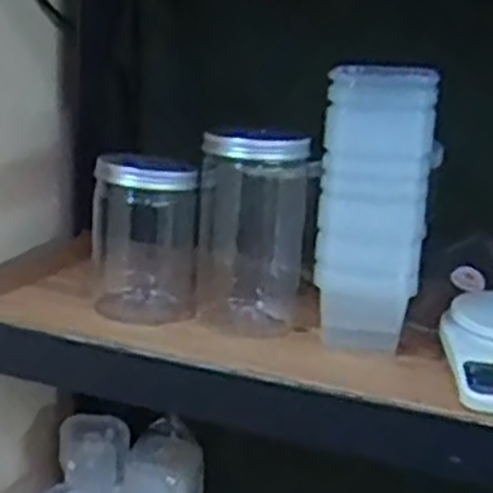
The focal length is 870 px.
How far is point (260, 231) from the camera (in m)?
0.719
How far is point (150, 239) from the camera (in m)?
0.738
